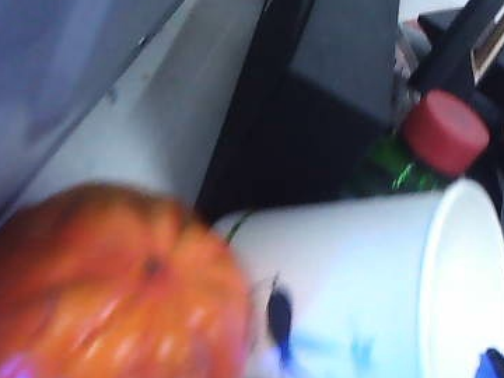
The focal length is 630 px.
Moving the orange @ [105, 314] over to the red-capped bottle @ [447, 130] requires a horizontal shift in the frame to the right.
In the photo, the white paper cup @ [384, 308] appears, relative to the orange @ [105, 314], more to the right.
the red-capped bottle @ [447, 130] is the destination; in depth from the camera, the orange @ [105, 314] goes farther
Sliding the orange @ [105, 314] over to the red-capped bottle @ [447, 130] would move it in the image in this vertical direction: up.
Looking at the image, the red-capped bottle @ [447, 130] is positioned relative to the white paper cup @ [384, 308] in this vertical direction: up.
